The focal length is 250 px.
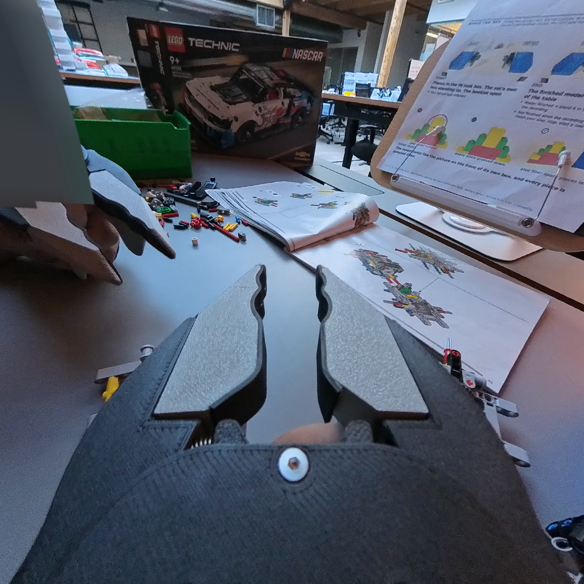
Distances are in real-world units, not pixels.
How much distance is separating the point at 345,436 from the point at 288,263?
0.28 m

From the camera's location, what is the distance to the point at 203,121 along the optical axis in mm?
685

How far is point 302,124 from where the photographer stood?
688 millimetres

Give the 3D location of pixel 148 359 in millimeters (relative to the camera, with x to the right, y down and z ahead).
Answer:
(-44, 21, 77)

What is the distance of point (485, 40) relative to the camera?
14.29 inches

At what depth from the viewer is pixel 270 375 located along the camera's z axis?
7.87 inches

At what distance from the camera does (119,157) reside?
0.48m

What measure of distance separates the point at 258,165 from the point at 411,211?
42.5 centimetres

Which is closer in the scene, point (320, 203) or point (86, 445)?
point (86, 445)

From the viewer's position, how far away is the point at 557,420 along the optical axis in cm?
19.0

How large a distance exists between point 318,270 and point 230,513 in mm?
103

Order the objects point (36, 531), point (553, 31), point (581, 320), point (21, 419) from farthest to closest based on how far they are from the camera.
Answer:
point (553, 31), point (581, 320), point (21, 419), point (36, 531)

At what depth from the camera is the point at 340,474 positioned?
0.05 metres

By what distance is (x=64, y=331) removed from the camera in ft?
0.71

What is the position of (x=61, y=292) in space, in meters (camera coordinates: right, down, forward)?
(-0.231, 0.000, 0.253)

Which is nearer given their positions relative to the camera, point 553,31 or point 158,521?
point 158,521

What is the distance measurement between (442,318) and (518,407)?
0.09 m

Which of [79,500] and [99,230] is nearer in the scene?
[79,500]

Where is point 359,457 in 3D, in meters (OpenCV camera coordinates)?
(0.014, 0.034, 0.051)

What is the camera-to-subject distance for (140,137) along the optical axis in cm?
46.9

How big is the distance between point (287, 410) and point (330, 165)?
74.6cm

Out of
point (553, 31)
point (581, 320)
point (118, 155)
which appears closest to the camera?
point (581, 320)

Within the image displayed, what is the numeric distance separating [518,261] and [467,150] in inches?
7.33
